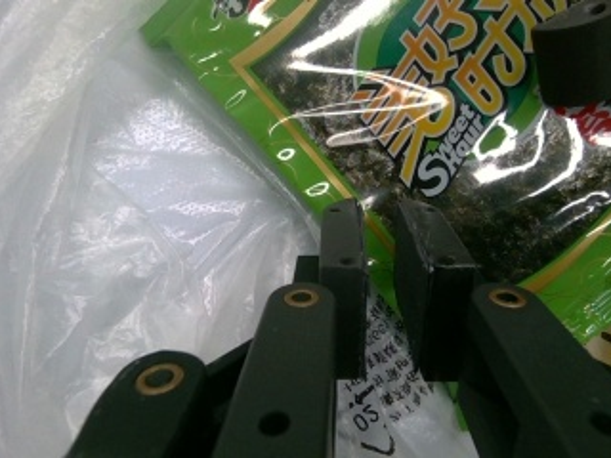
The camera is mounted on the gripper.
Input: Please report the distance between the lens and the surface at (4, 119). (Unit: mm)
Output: About 103 mm from the camera.
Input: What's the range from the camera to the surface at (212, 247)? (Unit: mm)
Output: I'd estimate 107 mm.
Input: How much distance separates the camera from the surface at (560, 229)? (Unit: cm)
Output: Maybe 10.0 cm.
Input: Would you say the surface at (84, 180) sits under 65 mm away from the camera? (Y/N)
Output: N
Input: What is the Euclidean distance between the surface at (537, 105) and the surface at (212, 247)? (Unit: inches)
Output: Somewhere around 3.5 in.
